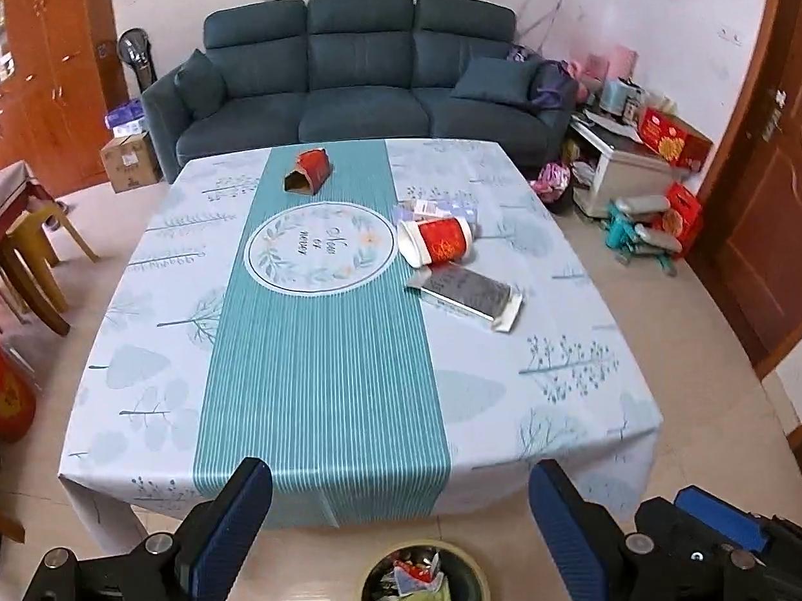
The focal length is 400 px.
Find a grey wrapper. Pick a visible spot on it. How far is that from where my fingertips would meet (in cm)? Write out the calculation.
Where the fingertips would meet: at (401, 456), depth ≈ 13.1 cm
Grey wrapper: at (468, 292), depth ≈ 43.7 cm
Ahead = object depth - fingertip depth = 43.7 - 13.1 = 30.6 cm
Right of the fingertips ≈ 7.4 cm
Down from the fingertips ≈ -10.1 cm
Distance = √(ahead² + right² + down²) = √(30.6² + 7.4² + (-10.1)²) = 33.1 cm
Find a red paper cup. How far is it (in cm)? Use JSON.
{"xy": [436, 241], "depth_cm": 46.0}
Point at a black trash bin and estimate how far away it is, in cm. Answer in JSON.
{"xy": [426, 599], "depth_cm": 71.0}
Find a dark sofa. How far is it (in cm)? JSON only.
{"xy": [361, 76], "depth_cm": 182.3}
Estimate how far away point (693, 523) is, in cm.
11.6
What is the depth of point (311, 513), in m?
0.39
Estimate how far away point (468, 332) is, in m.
0.43
